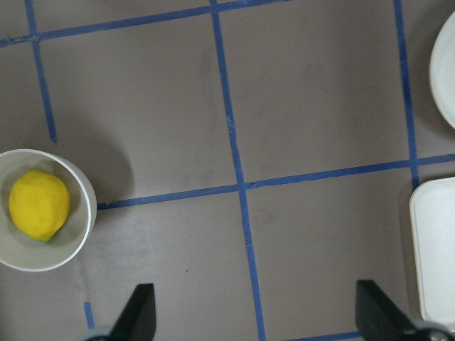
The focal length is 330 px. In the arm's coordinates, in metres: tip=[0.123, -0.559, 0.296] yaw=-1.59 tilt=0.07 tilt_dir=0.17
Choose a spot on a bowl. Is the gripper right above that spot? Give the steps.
Bowl: at (24, 253)
Going straight down, the gripper lands at: (241, 201)
Offset right in the image ≈ -0.281 m
Offset up in the image ≈ -0.054 m
Image right, in the arm's axes = (cos(yaw), sin(yaw)) = (cos(-1.59), sin(-1.59)) = (-0.019, -1.000)
Image up, in the arm's axes = (-sin(yaw), cos(yaw)) = (1.000, -0.019)
Move = offset right · image right + offset up · image up = -0.281 · (-0.019, -1.000) + (-0.054) · (1.000, -0.019) = (-0.049, 0.282) m
Target = tip + move = (0.123, -0.559) + (-0.049, 0.282) = (0.074, -0.277) m
Length of the move = √((-0.049)² + 0.282²) = 0.286 m
Lined up (within 0.02 m)? 0.286 ≥ 0.02, so no
